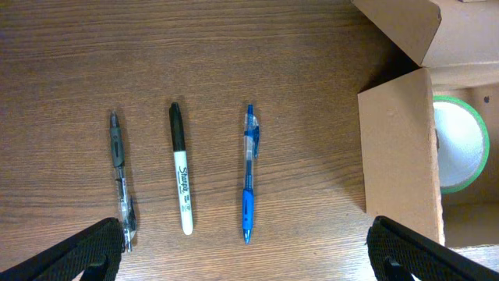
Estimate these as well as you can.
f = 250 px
Prompt: In the wrist view, how should the gripper be shifted to sit in line with the box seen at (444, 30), in centimeters? Just the number. Positive means right and down.
Response: (+14.2, -6.4)

Prompt: 26 cm forward along the gripper axis — would that still leave it short of the box?
Response: Nope.

Prompt: What's the approach-axis offset to the blue pen seen at (252, 128) from the fingertips, in centimeters? Just the number.
Response: 17.3

Prompt: How far into the scene is the grey pen seen at (125, 202), counting from the camera, in centimeters? Just the number.
Response: 26.0

Prompt: The white marker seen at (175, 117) sits on which side of the fingers, left or right?
Response: left

Prompt: How far forward along the approach axis does the white marker sit relative to the gripper's fingertips, in centimeters? Just the number.
Response: 17.3

